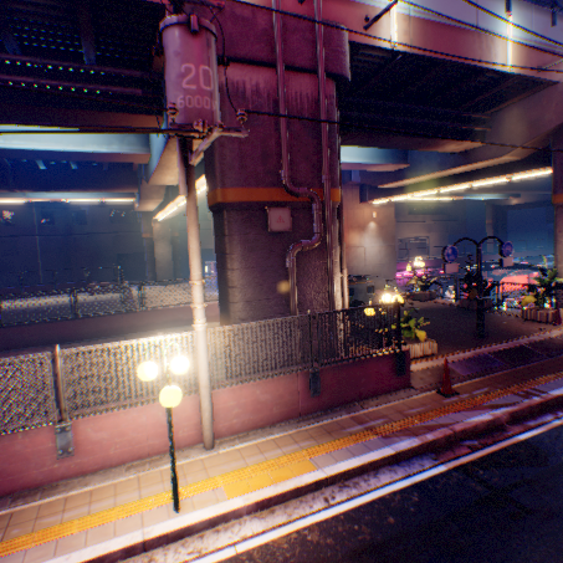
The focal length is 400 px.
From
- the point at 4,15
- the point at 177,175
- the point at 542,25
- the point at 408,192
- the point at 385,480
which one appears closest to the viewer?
the point at 385,480

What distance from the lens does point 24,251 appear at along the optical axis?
145 feet

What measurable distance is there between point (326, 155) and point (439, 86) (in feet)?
28.2

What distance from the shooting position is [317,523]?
5.78 meters

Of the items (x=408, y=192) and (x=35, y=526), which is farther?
(x=408, y=192)

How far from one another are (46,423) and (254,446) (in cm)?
345

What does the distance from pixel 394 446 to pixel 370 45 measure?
1060cm

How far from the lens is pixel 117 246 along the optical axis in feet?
157

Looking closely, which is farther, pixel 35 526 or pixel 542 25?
pixel 542 25

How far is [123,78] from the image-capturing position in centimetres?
1203

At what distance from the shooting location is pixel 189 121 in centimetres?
599

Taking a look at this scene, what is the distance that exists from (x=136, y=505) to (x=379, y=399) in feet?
17.5

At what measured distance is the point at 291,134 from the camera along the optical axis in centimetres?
962

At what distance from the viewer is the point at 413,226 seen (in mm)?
63217

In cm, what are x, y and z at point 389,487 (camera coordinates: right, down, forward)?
(176, 329, 640)

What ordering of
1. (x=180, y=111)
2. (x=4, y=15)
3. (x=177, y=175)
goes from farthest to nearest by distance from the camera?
1. (x=177, y=175)
2. (x=4, y=15)
3. (x=180, y=111)

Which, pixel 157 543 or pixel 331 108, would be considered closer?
pixel 157 543

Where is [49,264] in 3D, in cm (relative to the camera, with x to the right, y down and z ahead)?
(-2524, -207, 4597)

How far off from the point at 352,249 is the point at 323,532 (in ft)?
85.2

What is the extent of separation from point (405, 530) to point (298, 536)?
147 centimetres

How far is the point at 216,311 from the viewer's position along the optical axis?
61.7 feet

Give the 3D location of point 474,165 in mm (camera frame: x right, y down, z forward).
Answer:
(9534, -5731, 18631)

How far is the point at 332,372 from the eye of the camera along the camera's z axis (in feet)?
29.1
